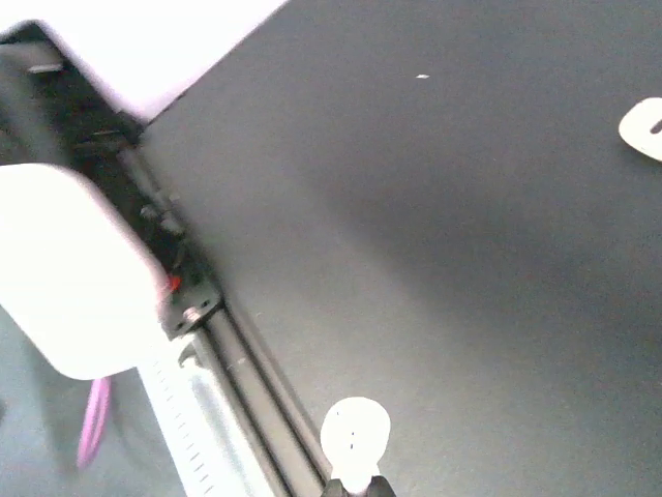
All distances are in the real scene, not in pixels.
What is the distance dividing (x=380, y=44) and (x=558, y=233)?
31.5 cm

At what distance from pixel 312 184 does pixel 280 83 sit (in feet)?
0.569

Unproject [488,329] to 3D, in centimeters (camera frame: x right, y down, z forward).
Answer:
(12.8, 6.6, 35.7)

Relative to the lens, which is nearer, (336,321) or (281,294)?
(336,321)

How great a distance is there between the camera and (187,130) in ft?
2.006

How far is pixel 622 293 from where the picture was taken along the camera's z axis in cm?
32.9

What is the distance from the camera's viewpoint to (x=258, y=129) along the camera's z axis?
21.98 inches

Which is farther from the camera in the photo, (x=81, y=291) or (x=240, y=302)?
(x=240, y=302)

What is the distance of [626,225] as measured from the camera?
34.6 cm

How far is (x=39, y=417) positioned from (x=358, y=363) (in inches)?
15.05

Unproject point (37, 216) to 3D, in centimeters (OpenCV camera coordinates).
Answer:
(-8.6, -0.9, 13.4)

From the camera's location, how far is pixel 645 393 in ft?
0.981

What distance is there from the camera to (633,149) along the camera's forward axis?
0.367 metres

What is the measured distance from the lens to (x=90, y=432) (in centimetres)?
47.2

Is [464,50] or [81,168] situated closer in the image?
[81,168]

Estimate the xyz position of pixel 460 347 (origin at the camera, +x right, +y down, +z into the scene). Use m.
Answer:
(0.106, 0.081, 0.361)

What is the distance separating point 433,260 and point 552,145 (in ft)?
0.492

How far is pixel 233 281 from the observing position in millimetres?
479

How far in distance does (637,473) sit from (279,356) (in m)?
0.289

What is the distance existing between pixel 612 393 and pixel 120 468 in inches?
17.41

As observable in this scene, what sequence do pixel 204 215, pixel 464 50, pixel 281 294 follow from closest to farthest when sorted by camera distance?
pixel 281 294
pixel 464 50
pixel 204 215

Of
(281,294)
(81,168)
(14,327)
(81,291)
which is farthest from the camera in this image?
(14,327)

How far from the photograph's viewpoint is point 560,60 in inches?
16.87
